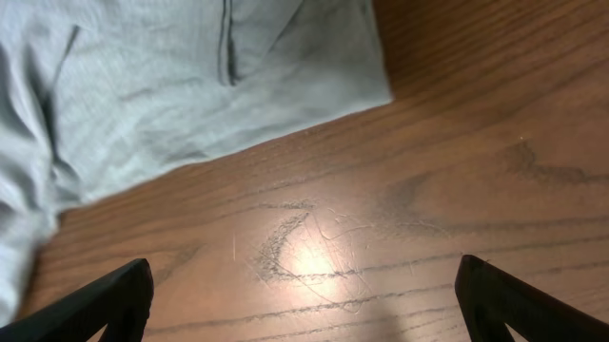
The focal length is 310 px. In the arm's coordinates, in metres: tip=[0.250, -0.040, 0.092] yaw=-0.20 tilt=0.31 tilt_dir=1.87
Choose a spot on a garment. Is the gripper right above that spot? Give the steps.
Garment: at (153, 85)
Where the gripper would land: (327, 198)
Offset right in the image ~ -0.115 m
Offset up in the image ~ 0.073 m
Image right, in the arm's axes = (cos(yaw), sin(yaw)) = (cos(-0.20), sin(-0.20)) = (0.980, -0.199)
Image up, in the arm's axes = (-sin(yaw), cos(yaw)) = (0.199, 0.980)
Move = offset right * image right + offset up * image up = -0.115 * (0.980, -0.199) + 0.073 * (0.199, 0.980) = (-0.098, 0.094) m
New position = tip + move = (0.250, -0.040) + (-0.098, 0.094) = (0.152, 0.054) m
Distance to move = sqrt((-0.098)**2 + 0.094**2) = 0.136 m
Lined up (within 0.02 m)? 0.136 >= 0.02, so no
